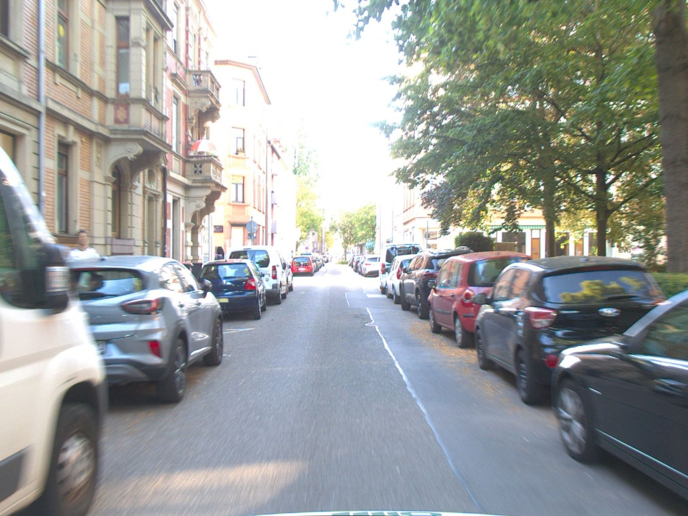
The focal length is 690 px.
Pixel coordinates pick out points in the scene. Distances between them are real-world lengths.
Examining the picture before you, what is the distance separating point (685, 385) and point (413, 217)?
46.9 meters

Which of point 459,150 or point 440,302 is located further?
point 459,150

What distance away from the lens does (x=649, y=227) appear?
1870cm

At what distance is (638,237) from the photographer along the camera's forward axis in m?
18.7

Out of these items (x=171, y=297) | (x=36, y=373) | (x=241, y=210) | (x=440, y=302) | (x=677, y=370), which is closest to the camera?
(x=36, y=373)

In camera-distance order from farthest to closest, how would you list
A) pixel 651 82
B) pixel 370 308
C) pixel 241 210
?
pixel 241 210, pixel 370 308, pixel 651 82

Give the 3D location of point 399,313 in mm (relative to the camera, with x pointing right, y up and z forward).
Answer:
(1499, -1421, 18639)

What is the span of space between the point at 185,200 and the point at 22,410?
25.6m

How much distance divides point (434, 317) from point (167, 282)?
27.2 ft

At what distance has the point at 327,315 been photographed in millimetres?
17489

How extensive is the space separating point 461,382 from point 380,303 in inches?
533

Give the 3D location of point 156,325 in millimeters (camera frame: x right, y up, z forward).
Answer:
(-1893, -652, 7028)

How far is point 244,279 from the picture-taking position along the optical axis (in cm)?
1698

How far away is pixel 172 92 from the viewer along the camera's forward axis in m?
25.9

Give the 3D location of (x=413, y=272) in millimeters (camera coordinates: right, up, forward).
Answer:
(1882, -378, 18648)

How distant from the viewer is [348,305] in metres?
20.8

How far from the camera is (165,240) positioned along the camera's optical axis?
25108mm

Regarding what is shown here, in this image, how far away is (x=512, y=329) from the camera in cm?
821

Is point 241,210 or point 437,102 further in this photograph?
point 241,210

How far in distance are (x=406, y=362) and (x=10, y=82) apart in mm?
9052

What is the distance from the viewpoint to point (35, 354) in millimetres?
3530

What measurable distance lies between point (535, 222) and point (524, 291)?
4032cm

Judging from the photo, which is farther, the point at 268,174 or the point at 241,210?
the point at 268,174
